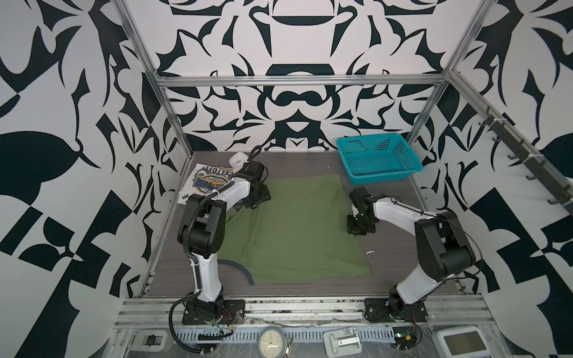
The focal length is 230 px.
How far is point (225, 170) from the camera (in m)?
1.116
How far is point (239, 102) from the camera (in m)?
1.059
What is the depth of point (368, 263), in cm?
83.9
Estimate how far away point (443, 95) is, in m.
0.983
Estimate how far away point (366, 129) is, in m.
1.181
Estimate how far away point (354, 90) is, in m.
1.010
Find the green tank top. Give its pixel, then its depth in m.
(305, 230), 0.945 m
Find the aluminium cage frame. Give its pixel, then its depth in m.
(164, 82), 0.953 m
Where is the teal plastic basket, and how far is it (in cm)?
(384, 157), 121.7 cm
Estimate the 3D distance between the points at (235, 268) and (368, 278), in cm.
48.8
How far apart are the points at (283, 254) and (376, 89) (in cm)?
81.3
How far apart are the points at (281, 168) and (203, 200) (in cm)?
70.3
